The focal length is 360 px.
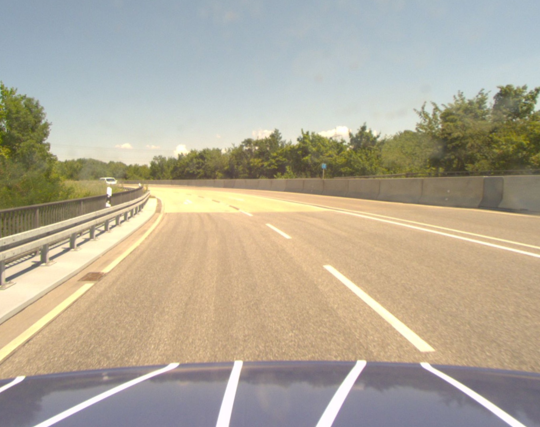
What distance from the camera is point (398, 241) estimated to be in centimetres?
911

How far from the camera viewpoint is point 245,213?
17.1 m

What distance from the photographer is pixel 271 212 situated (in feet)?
56.0

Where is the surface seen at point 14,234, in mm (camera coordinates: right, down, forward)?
(-4433, 360, 5945)

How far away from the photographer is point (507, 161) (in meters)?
23.1

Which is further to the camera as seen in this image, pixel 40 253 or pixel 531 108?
pixel 531 108

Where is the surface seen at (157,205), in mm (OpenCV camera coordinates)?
(-7022, -515, 21713)

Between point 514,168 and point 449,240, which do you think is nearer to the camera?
point 449,240

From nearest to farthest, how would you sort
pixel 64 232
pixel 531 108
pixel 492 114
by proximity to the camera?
pixel 64 232 < pixel 531 108 < pixel 492 114

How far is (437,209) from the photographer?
15936 millimetres

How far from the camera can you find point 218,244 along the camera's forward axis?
9238 millimetres

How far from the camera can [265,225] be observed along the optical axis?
1296 centimetres

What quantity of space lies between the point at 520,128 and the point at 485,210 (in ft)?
34.1

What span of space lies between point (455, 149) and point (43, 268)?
24924 millimetres

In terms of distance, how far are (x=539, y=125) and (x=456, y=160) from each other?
801cm

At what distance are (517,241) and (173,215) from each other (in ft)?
41.9

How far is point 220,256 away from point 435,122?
83.4 feet

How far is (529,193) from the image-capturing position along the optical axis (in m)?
12.4

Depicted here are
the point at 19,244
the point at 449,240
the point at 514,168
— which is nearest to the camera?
the point at 19,244

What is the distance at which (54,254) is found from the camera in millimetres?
7633

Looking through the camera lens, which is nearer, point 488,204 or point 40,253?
point 40,253

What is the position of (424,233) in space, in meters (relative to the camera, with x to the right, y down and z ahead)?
(3.98, 0.48, 10.09)

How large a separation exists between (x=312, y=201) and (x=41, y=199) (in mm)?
16619
